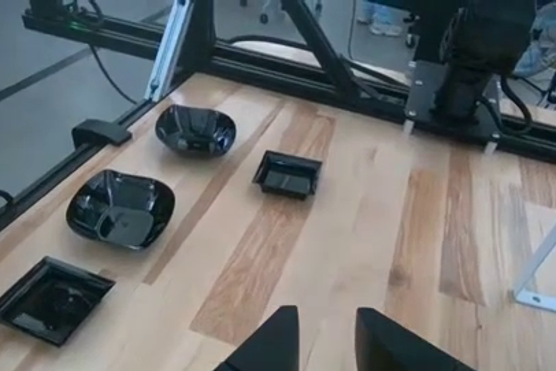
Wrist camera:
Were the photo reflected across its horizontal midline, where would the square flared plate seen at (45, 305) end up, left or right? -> left
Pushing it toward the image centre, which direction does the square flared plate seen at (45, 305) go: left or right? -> right
